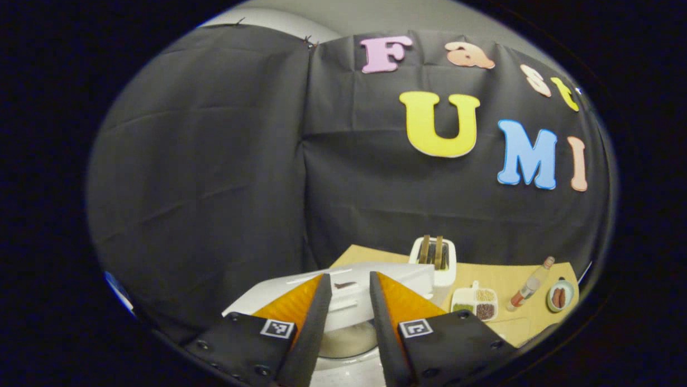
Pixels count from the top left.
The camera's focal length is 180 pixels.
point (380,185) distance to camera: 0.782 meters
distance from camera to point (353,227): 0.886 meters
point (399,149) depth value: 0.711 meters
depth of the sectioned tray at (476,303): 0.342 meters
point (235,213) distance from viewpoint: 0.688 meters
depth to point (430,122): 0.627 meters
camera depth of point (346,259): 0.756 meters
depth to point (230,150): 0.635 meters
